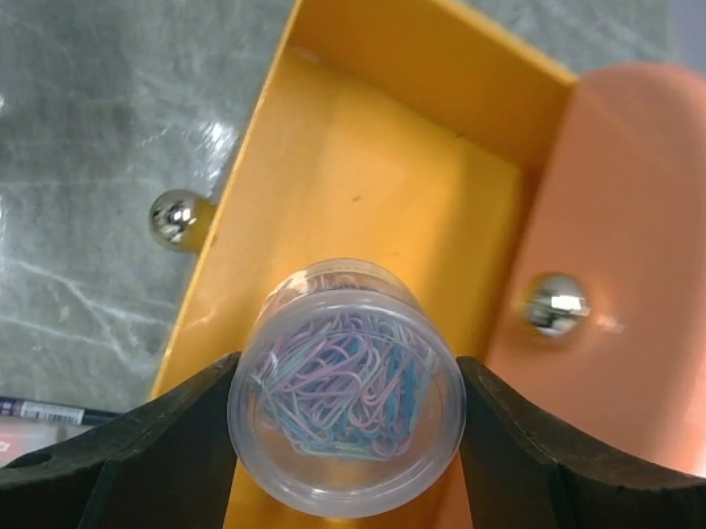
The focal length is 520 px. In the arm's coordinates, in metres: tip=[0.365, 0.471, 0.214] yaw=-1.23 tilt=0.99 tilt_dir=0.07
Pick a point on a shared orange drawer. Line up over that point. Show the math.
Shared orange drawer: at (358, 238)
Spot straight below the gripper: (349, 366)
Offset right in the image ≈ 0.038 m
Offset up in the image ≈ 0.056 m
Image right, in the arm's axes = (cos(yaw), sin(yaw)) = (cos(-1.23), sin(-1.23)) = (0.334, -0.942)
Image up, in the arm's axes = (-sin(yaw), cos(yaw)) = (0.942, 0.334)
Move = offset right * image right + offset up * image up = 0.038 * (0.334, -0.942) + 0.056 * (0.942, 0.334) = (0.065, -0.017) m
New position = tip + move = (0.365, 0.471) + (0.065, -0.017) = (0.430, 0.454) m
Distance to move = sqrt(0.065^2 + (-0.017)^2) = 0.067 m
Already lined up (within 0.02 m)? 0.067 >= 0.02, so no
